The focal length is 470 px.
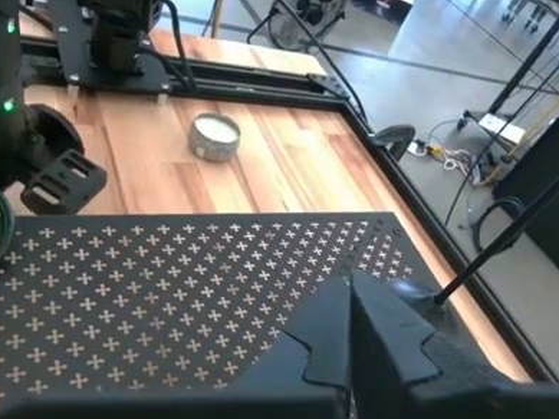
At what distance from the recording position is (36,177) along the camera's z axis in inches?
13.45

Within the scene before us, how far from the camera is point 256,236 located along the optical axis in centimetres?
31.9

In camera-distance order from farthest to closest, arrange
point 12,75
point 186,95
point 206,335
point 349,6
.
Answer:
point 349,6, point 186,95, point 12,75, point 206,335

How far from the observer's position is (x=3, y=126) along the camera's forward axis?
314 mm

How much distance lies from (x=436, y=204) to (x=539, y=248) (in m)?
0.68

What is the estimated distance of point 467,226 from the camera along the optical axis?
243.5 centimetres

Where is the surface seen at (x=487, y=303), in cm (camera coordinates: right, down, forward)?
(26.0, 11.7, 56.6)

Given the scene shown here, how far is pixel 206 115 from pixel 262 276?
1.116 feet

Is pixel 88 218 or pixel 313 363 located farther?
pixel 88 218

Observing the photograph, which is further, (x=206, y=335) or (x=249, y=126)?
(x=249, y=126)

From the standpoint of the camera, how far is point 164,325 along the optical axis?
0.26 metres

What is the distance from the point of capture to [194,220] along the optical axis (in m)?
0.31

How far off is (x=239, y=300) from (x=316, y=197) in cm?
33.9

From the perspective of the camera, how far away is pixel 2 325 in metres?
0.23

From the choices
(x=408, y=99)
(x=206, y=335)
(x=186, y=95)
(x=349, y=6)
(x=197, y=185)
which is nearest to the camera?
(x=206, y=335)

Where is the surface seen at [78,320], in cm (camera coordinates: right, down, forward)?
(-10.2, 5.7, 24.2)

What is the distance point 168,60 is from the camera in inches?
25.65

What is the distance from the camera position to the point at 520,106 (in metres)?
3.29

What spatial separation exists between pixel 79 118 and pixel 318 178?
0.30m

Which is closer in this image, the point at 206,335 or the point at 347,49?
the point at 206,335

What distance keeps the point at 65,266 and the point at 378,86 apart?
10.579 feet

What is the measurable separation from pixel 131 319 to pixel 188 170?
0.32 meters

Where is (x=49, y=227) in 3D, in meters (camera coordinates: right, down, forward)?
(-0.129, 0.010, 0.269)
